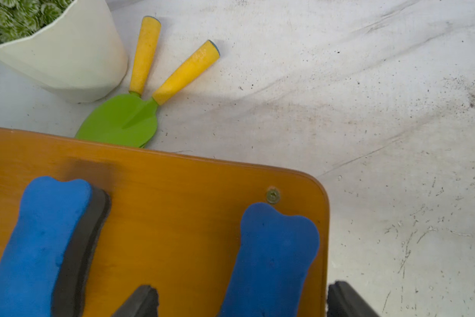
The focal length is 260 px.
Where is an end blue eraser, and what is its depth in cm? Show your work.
Position in the image: (268, 264)
Edges: (226, 291), (298, 307)
Size in pixels = √((298 − 226)² + (307 − 291)²) = 74 px
True size ≈ 3.1 cm
Depth = focal length × true size / size in pixels = 260 × 3.1 / 74 = 10.9 cm
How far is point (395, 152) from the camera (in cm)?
29.7
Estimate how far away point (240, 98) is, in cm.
33.8
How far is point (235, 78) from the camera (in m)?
0.350
